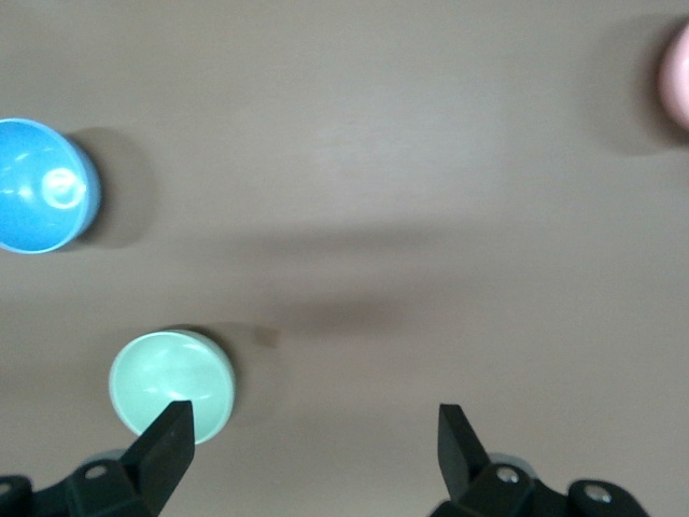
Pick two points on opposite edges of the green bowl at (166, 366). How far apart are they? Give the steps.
Physical size ~ 13.6 cm
Edge pixels: (109, 374), (234, 393)
Apparent size = sqrt((234 - 109)**2 + (393 - 374)**2) = 126 px
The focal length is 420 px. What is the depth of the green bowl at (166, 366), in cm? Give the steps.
Distance = focal length * physical size / apparent size = 420 * 13.6 / 126 = 45.3 cm
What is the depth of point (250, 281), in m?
0.477
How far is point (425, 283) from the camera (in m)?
0.468
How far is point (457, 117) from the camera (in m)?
0.437
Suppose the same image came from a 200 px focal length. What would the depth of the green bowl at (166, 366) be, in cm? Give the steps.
Distance = focal length * physical size / apparent size = 200 * 13.6 / 126 = 21.6 cm
